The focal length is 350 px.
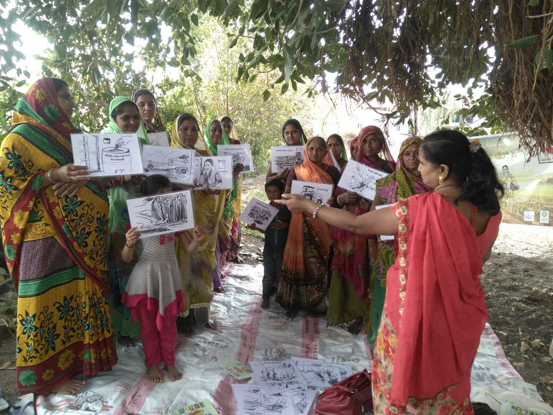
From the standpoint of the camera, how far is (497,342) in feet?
11.0

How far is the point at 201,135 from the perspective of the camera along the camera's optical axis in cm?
416

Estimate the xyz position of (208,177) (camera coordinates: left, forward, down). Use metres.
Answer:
(0.65, 3.35, -0.29)

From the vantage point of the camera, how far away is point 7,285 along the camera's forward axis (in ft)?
13.9

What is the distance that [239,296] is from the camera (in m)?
4.39

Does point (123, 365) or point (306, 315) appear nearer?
point (123, 365)

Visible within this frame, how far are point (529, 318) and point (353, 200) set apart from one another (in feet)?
8.28

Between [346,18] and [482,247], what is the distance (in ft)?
6.74

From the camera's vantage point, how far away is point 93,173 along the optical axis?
2.33m

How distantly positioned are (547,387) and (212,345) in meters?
2.82

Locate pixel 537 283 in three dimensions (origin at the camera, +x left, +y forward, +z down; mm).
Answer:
(-3736, 5000, 1085)

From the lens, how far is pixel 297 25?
83.1 inches

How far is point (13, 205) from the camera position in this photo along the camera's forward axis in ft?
7.43

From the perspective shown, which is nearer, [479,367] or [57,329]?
[57,329]

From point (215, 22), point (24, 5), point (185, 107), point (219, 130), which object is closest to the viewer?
point (24, 5)

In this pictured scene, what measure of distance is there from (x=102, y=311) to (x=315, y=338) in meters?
1.93

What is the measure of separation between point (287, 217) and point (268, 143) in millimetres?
8752

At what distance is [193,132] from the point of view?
3.51 meters

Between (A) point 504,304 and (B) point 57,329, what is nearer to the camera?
(B) point 57,329

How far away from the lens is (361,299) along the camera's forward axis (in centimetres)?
355

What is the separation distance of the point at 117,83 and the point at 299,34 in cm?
364

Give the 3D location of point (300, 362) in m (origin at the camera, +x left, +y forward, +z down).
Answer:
(-0.20, 2.95, 1.31)

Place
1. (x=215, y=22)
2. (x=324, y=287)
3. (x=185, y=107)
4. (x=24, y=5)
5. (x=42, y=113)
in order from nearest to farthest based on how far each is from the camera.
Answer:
(x=42, y=113)
(x=24, y=5)
(x=324, y=287)
(x=185, y=107)
(x=215, y=22)
